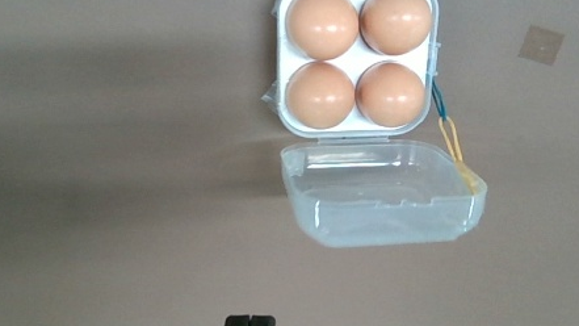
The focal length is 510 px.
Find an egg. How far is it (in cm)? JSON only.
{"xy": [397, 16], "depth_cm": 29.8}
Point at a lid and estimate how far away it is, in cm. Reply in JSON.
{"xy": [385, 196], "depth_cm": 25.9}
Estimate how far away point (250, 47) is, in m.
0.345
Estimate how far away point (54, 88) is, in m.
0.338
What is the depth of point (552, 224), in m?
0.425
